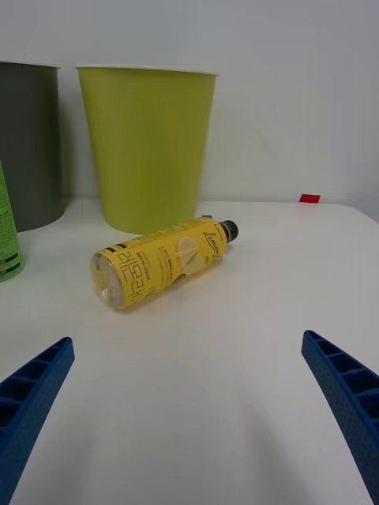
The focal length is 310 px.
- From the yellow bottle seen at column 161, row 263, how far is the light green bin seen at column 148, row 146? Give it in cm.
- Roughly 18.2cm.
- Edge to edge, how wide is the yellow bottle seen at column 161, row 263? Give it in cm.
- 5.8cm
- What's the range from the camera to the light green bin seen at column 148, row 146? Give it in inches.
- Roughly 16.3in.
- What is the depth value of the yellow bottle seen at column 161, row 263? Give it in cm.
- I'd say 31.9cm.
